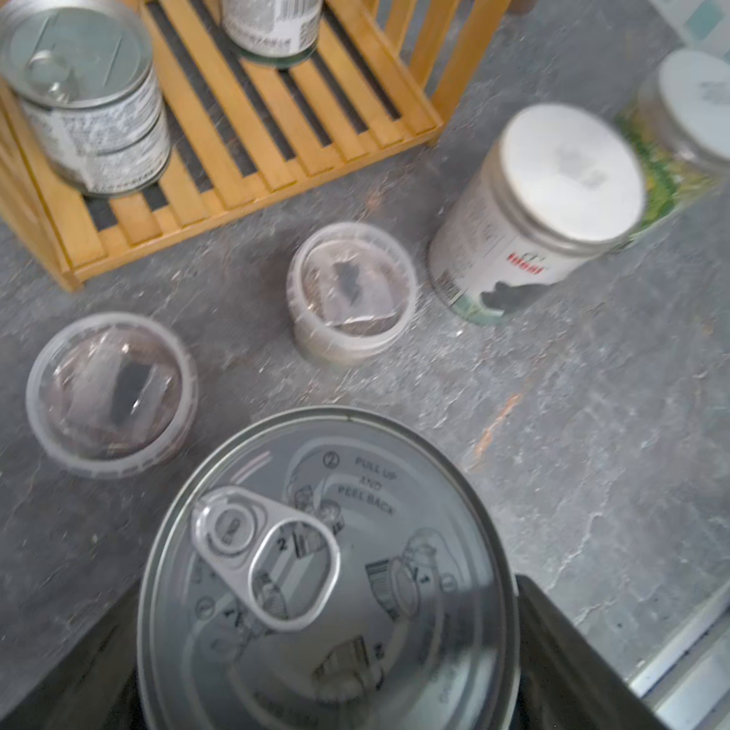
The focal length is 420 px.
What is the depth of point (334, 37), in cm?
33.4
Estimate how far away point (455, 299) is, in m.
0.288
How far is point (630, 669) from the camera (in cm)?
24.8
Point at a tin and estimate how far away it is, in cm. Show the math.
Position in the image: (329, 632)
Endpoints: (144, 579), (512, 581)
Size in the image = √((512 - 144)² + (581 - 579)²) = 368 px
Physical size ≈ 7.4 cm
Depth = focal length · physical size / size in the image = 420 · 7.4 / 368 = 8.4 cm
